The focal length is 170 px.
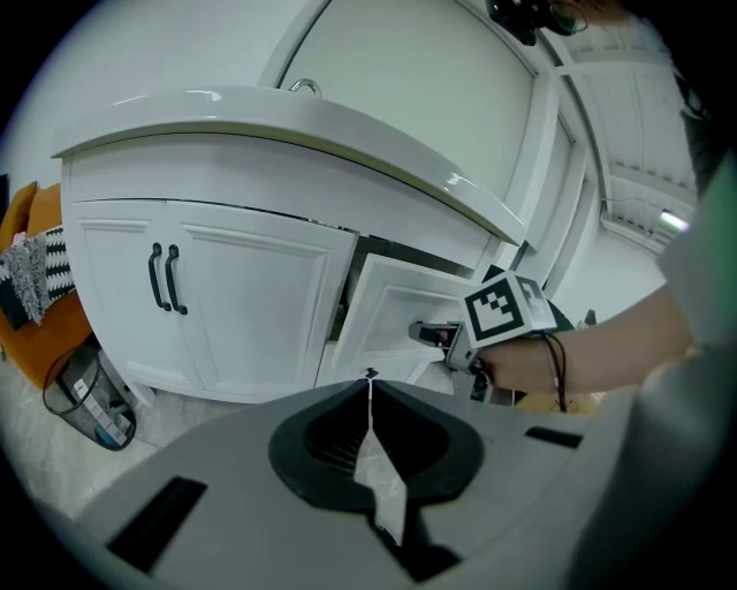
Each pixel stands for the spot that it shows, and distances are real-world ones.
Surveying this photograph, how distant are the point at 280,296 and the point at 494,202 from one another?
408 millimetres

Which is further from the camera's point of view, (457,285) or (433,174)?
(457,285)

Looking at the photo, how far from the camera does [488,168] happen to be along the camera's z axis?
88.0 centimetres

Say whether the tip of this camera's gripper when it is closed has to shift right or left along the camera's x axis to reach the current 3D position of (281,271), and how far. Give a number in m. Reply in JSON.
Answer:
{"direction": "left", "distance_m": 0.141}

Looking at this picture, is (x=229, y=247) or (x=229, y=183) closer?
(x=229, y=183)

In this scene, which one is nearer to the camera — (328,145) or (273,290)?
(328,145)

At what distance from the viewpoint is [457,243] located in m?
0.317

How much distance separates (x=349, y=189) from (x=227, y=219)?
0.572 feet

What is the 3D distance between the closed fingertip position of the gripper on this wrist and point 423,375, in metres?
0.964

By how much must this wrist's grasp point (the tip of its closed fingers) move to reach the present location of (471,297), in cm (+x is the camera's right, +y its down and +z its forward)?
(10.6, -5.1, 6.4)

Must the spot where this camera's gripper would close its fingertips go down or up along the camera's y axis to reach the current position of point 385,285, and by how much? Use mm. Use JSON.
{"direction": "up", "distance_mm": 67}

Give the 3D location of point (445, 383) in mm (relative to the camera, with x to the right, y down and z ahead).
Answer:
(467, 529, 932)

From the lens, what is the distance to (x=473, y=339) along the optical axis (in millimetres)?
161

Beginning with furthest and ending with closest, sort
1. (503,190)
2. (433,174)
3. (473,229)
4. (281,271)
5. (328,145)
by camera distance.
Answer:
(503,190)
(473,229)
(281,271)
(433,174)
(328,145)

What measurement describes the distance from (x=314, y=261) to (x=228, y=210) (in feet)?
0.472

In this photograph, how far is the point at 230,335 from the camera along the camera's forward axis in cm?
27.9

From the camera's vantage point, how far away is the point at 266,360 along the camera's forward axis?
1.096ft

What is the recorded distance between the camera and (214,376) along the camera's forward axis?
31.5cm

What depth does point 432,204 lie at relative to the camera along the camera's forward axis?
26.1 cm

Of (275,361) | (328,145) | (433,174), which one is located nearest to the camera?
(328,145)

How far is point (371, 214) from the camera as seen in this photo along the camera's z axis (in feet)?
0.809

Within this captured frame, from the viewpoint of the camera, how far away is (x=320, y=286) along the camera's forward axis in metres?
0.284

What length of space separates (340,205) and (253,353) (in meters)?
0.328

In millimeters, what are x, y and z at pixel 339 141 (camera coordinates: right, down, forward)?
(-32, -172, 155)

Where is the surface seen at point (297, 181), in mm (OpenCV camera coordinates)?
(-91, -149, 195)

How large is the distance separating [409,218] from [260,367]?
0.426 m

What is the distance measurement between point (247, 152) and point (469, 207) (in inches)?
13.00
